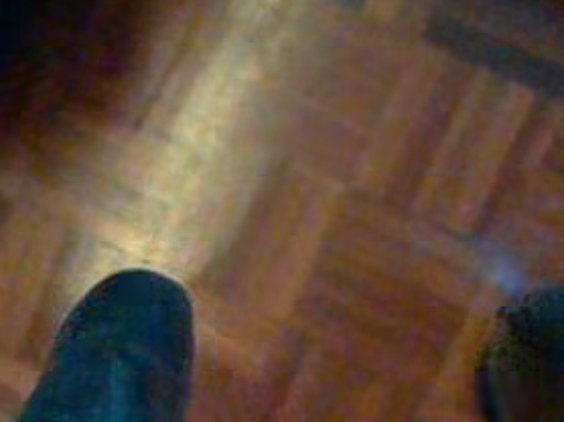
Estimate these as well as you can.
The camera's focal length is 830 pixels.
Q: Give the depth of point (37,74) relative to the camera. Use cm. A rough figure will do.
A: 68 cm
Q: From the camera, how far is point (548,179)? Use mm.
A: 636 mm
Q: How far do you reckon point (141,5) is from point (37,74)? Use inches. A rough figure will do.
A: 4 in
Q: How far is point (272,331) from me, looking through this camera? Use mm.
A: 658 mm
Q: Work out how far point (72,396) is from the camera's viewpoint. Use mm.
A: 68 mm
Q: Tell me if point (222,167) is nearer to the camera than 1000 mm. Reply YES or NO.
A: YES
